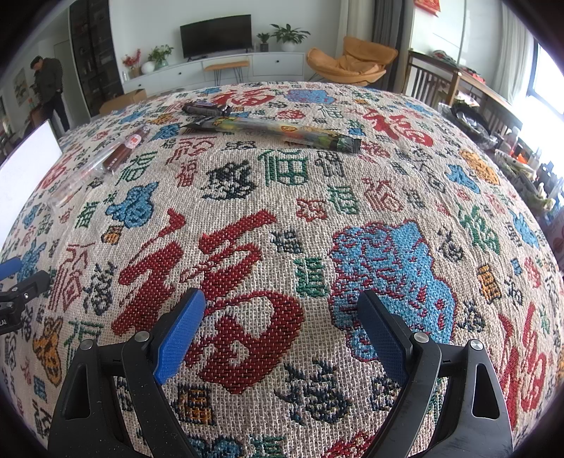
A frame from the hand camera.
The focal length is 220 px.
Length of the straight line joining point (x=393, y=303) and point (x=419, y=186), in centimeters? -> 12.4 cm
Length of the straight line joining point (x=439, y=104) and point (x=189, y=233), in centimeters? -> 78.9 cm
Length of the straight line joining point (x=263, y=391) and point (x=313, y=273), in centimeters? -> 7.0 cm
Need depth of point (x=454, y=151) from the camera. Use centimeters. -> 22.7 cm
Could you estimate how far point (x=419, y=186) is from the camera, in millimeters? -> 169 mm
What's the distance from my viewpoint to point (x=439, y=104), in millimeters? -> 466 mm
